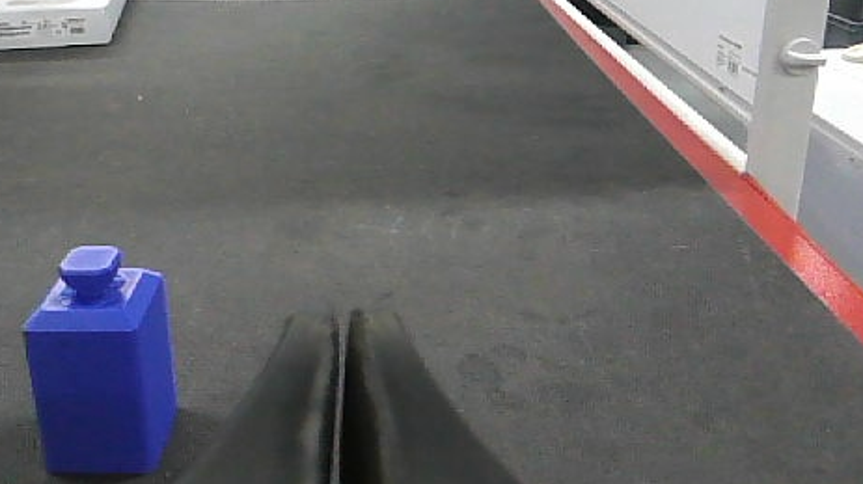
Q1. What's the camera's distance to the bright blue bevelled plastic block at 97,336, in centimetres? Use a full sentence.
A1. The range from the camera to the bright blue bevelled plastic block at 97,336 is 35.2 centimetres.

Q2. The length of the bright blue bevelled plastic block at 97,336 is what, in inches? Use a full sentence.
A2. The overall length of the bright blue bevelled plastic block at 97,336 works out to 3.6 inches.

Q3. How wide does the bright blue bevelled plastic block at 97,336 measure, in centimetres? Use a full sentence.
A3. For the bright blue bevelled plastic block at 97,336, the width is 5.7 centimetres.

